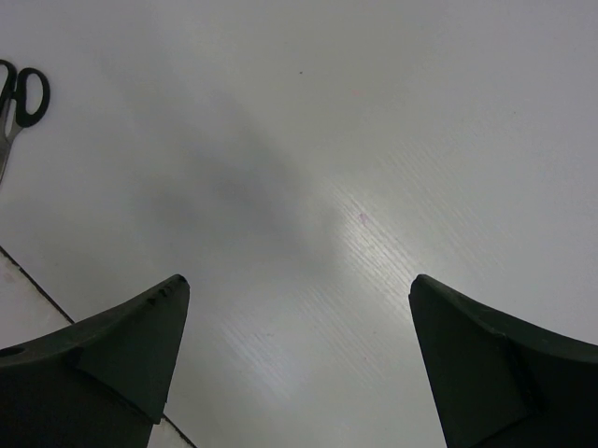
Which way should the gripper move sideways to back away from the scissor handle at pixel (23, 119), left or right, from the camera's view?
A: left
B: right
B
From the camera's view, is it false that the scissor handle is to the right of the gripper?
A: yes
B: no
A
